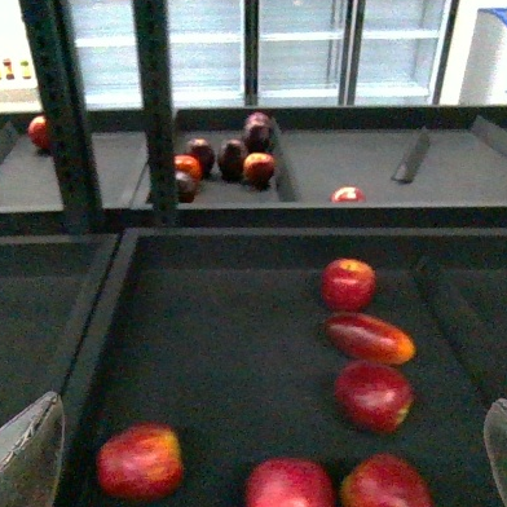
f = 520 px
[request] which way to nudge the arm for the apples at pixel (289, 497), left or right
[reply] right
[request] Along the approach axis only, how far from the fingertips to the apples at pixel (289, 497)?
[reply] 250 mm
